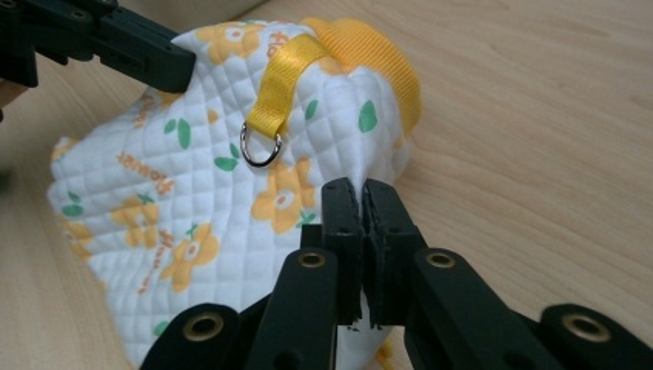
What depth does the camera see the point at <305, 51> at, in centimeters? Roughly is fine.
12 cm

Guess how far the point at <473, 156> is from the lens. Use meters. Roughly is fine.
0.19 m

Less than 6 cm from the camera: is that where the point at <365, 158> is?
no

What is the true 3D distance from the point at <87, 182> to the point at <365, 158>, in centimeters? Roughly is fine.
15 cm

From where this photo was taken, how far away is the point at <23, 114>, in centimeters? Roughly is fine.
28 cm

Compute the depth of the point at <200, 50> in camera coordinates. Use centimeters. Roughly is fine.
15 cm

